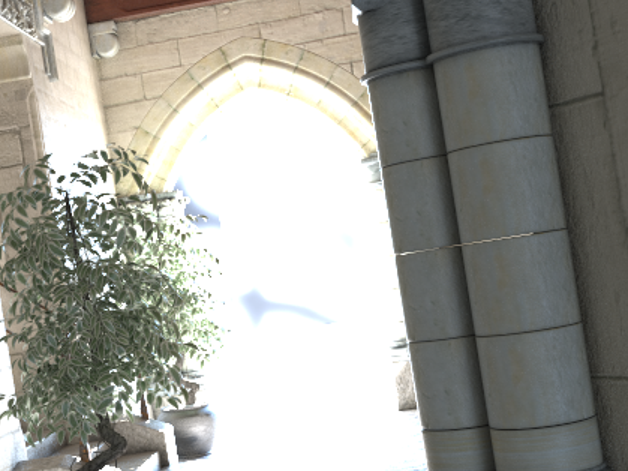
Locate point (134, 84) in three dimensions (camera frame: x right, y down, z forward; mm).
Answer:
(-1248, -1045, 9185)

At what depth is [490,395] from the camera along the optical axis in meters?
3.33

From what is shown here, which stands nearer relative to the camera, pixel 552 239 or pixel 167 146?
pixel 552 239

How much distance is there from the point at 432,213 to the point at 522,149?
300mm

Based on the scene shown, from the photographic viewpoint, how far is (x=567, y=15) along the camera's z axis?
3.31m

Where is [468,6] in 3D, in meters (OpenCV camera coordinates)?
(0.37, -0.55, 3.28)

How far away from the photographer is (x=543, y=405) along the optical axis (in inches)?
128

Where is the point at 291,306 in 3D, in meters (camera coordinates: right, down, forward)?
(-0.19, 0.59, 10.99)

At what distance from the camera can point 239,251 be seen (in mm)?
11013

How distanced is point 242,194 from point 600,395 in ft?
25.5

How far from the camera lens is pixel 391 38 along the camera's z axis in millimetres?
3448

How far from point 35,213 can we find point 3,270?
7.19ft

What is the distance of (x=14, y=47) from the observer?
708 cm

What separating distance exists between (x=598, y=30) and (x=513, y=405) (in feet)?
2.99

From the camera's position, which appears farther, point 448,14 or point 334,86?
point 334,86

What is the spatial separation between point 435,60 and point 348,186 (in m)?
7.62

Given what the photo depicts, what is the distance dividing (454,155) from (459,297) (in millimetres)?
367

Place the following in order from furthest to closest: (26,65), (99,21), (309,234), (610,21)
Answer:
(309,234)
(99,21)
(26,65)
(610,21)

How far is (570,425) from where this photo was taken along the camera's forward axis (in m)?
3.26

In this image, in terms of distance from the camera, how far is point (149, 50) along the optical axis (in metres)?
9.19

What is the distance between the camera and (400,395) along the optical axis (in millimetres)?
9050

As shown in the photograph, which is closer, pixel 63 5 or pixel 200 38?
pixel 63 5

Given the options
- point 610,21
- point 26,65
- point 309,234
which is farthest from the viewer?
point 309,234
